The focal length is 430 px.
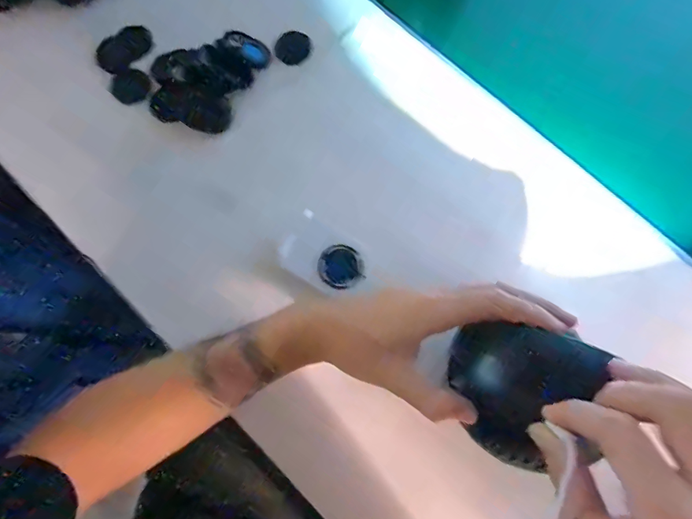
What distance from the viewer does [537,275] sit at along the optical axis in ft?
1.690

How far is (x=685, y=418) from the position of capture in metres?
0.191

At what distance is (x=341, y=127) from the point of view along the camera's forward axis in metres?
0.483

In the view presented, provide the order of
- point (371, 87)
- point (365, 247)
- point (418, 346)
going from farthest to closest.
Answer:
point (365, 247) → point (371, 87) → point (418, 346)

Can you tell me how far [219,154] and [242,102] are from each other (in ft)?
0.182

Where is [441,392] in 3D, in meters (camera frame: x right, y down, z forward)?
(0.059, 0.083, 0.265)

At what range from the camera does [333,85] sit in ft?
1.510

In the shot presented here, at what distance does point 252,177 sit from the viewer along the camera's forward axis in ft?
1.485

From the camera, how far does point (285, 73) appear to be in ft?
1.429

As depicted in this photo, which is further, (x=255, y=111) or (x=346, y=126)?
(x=346, y=126)

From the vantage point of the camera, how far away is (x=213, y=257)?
17.86 inches

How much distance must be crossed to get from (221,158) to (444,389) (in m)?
0.305

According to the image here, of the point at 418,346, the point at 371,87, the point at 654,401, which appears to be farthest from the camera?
the point at 371,87

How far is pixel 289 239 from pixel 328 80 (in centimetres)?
17.8

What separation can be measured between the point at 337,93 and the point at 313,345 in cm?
29.1

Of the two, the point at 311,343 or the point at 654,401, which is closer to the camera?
the point at 654,401

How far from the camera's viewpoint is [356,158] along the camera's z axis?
1.650ft

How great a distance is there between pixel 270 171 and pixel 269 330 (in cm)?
21.4

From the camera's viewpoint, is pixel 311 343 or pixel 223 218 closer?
pixel 311 343

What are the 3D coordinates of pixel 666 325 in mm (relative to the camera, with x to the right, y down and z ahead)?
(317, 66, 426)

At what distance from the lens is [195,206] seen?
424 millimetres

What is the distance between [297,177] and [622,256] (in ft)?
1.195

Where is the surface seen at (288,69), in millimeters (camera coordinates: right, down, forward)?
(-59, -193, 436)
